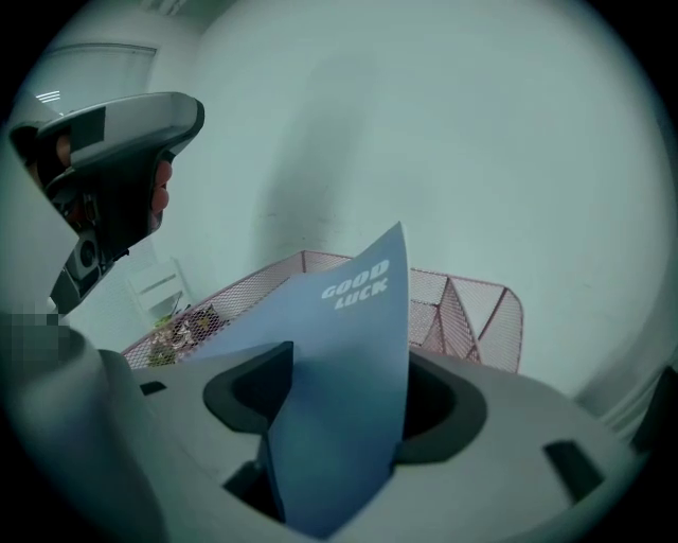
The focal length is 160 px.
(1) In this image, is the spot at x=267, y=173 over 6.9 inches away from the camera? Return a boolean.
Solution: True
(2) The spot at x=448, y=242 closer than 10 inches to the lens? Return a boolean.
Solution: False
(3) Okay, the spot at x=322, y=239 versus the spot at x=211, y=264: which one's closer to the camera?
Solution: spot at x=322, y=239
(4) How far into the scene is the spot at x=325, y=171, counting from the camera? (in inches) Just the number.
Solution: 13.7
